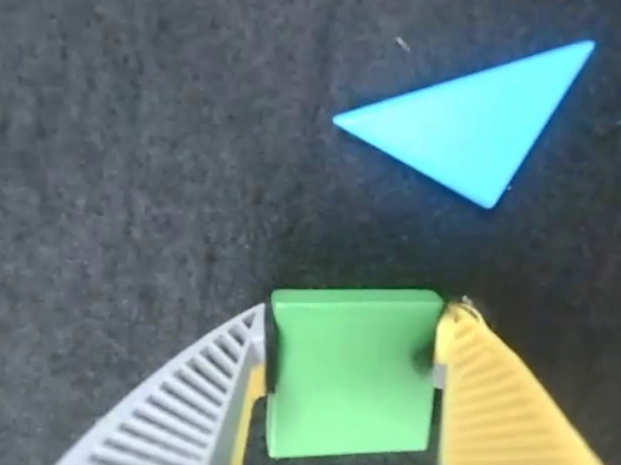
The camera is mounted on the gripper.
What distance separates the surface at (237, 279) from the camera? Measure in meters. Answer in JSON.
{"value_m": 0.117}
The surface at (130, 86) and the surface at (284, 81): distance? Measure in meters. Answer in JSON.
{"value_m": 0.029}
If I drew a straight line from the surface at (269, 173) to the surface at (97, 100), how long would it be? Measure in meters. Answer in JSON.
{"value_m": 0.035}
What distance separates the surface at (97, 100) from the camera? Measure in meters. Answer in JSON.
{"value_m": 0.107}
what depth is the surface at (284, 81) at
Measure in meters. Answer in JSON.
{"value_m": 0.106}
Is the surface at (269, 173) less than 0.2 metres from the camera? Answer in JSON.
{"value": true}
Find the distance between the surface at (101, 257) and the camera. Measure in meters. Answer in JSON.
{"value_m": 0.116}
